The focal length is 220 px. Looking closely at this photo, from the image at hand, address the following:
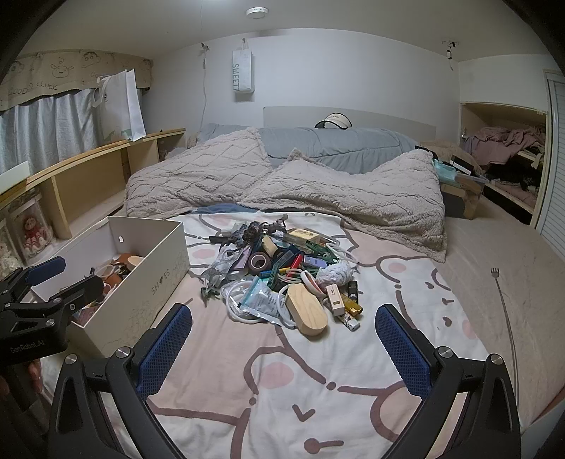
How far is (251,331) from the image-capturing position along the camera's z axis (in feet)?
1.009

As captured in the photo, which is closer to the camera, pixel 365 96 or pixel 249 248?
pixel 249 248

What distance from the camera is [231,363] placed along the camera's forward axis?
0.843ft

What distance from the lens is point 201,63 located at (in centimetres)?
92.5

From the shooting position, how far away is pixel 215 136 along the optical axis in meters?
0.911

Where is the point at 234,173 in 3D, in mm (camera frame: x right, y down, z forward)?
(-192, -272, 805)

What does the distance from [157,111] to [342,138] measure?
121.9 cm

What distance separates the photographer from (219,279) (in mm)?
389

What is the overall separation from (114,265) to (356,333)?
509 mm

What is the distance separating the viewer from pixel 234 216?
2.034 feet

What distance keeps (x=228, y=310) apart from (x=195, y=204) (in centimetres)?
52.1

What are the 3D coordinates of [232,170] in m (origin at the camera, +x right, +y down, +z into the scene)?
(-0.203, -0.285, 0.806)

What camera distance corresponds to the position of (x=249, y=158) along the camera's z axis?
2.784ft

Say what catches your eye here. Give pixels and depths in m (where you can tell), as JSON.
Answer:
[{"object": "long metal back scratcher", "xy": [503, 304]}, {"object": "grey duvet", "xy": [335, 145], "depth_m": 0.892}, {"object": "oval wooden box", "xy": [305, 313], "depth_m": 0.307}, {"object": "open closet", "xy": [505, 155]}, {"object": "tape roll", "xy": [260, 262], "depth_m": 0.422}]

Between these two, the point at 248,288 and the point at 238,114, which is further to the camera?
the point at 238,114

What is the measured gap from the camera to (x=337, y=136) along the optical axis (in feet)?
2.958

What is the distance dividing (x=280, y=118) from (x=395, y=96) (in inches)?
28.03

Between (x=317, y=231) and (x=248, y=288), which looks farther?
(x=317, y=231)
